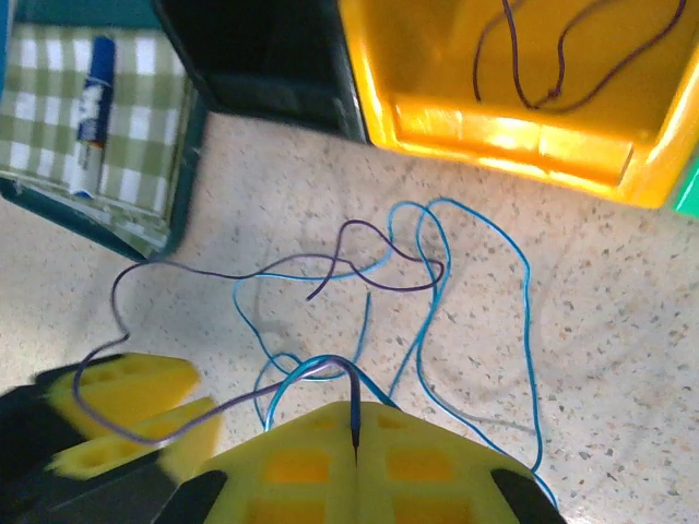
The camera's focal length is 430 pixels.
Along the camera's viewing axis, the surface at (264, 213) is 27.7cm out.
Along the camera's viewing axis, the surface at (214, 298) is 30.0cm out.
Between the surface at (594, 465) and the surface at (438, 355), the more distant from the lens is the surface at (438, 355).
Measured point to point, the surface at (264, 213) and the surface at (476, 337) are 15.3cm apart.
